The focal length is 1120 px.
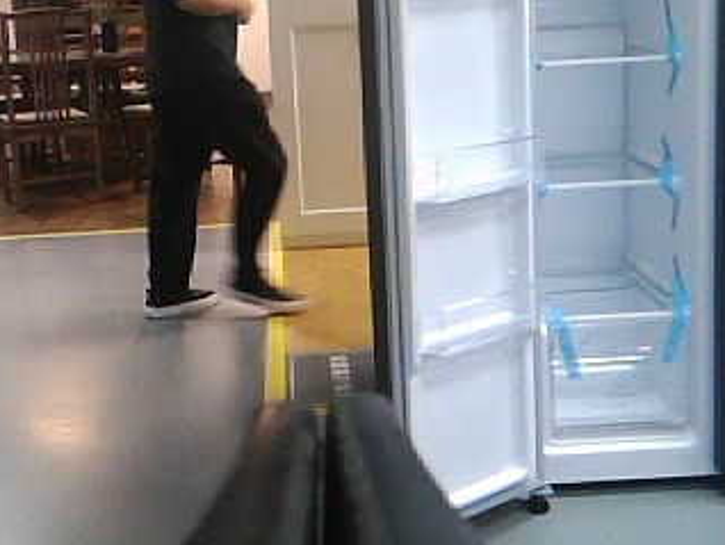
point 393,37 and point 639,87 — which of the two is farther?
point 639,87

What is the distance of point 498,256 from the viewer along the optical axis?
204.5 centimetres

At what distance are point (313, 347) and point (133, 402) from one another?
1.966 ft

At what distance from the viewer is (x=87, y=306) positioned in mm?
3829

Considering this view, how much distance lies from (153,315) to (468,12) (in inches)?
80.43

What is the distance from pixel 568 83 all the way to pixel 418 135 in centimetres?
82.3

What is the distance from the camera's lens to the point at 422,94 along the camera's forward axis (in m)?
1.863

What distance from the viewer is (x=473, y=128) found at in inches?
76.96

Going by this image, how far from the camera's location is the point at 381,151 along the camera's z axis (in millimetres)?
1845

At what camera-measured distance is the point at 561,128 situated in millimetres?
2596

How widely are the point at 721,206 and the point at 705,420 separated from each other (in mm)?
436

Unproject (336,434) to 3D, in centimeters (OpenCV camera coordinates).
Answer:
(-0.3, 1.5, 10.9)

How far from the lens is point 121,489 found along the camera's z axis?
2392 millimetres

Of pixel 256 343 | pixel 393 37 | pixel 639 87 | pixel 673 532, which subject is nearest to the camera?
pixel 393 37

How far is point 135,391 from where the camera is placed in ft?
9.738

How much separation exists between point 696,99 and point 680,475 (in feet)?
2.483

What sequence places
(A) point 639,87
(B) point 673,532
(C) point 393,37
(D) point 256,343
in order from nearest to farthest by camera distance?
(C) point 393,37, (B) point 673,532, (A) point 639,87, (D) point 256,343

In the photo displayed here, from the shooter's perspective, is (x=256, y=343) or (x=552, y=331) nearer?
(x=552, y=331)

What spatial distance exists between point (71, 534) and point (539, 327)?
0.978 metres

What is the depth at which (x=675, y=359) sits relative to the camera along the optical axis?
230.5 centimetres

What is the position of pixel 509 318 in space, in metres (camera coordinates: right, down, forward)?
(0.267, 0.082, 2.081)

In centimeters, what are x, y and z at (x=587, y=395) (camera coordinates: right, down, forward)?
(44.9, 24.5, 230.9)
